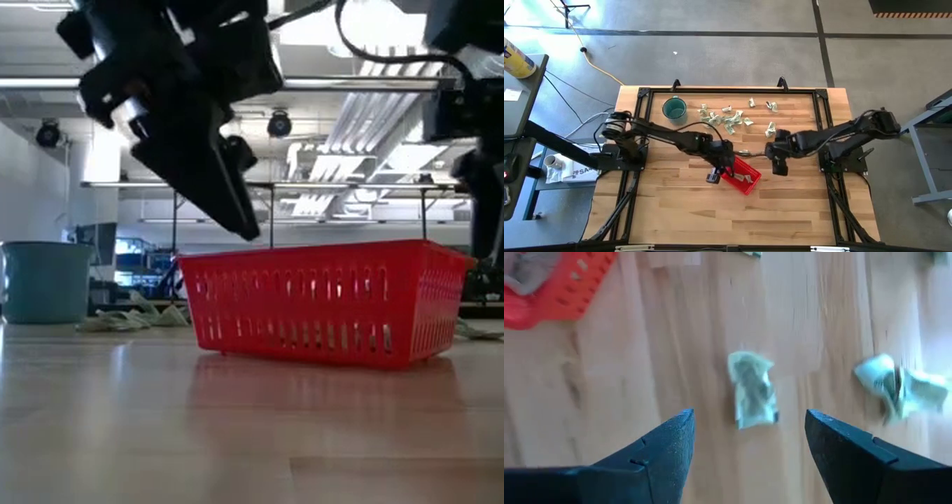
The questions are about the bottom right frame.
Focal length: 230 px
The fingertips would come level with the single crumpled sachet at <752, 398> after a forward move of 5.7 cm.
